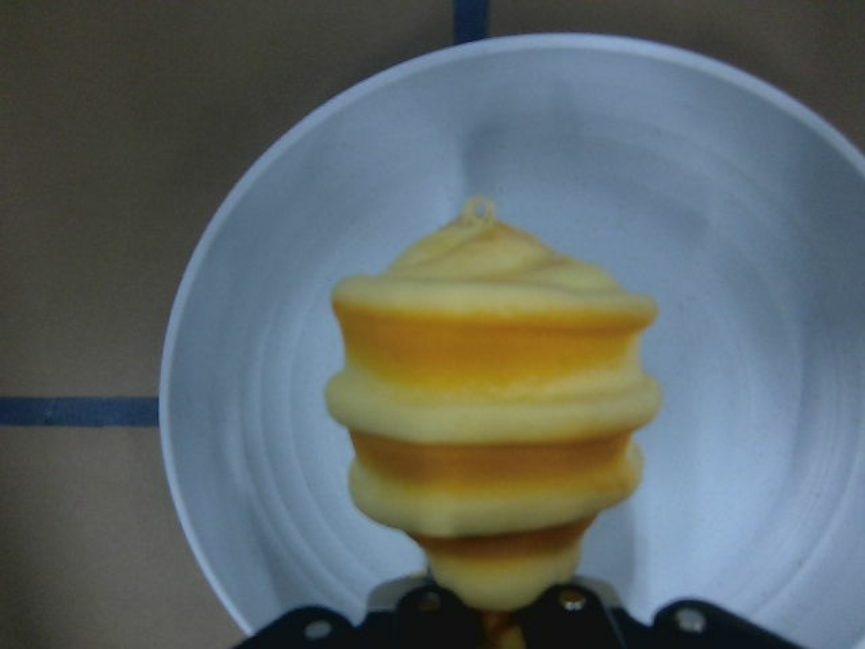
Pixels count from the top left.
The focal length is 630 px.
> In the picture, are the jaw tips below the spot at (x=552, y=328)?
Yes.
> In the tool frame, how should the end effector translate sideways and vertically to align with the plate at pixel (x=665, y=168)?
Right by 1.9 inches, up by 3.8 inches.
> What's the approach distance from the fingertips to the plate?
0.5 inches.
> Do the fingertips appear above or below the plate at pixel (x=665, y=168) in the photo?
Below.
